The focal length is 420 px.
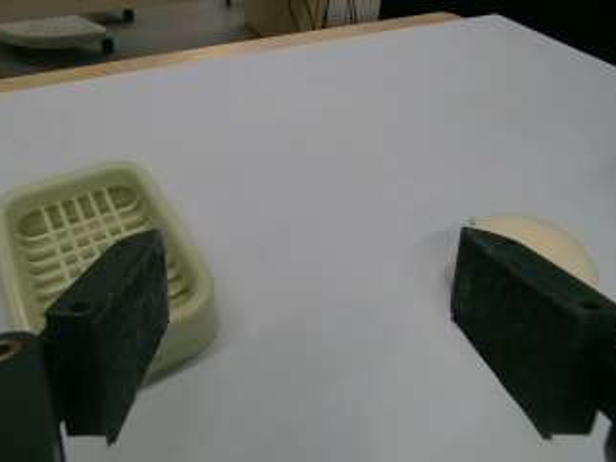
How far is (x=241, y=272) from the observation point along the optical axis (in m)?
0.234

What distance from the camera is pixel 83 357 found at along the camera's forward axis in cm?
6.3

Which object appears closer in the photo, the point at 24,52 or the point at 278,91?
the point at 278,91

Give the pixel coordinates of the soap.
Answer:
(534, 247)

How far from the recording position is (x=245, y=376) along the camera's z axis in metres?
0.192

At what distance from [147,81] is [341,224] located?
9.24 inches

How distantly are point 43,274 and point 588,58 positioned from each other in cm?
59.5

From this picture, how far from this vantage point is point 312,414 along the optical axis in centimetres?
18.5

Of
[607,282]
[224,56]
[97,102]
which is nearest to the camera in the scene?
[607,282]

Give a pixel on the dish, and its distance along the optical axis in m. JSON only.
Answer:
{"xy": [99, 239], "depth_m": 0.221}

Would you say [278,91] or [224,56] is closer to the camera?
[278,91]

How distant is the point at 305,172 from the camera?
304 millimetres

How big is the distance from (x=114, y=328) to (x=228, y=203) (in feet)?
0.679

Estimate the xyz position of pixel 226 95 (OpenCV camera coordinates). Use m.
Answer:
(-0.073, -0.121, 0.368)

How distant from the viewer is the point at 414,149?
0.341 metres

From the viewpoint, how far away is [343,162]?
1.038 feet

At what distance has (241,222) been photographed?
0.261 metres

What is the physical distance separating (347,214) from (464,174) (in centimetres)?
10.7

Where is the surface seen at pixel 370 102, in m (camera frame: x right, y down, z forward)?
(0.056, -0.116, 0.384)
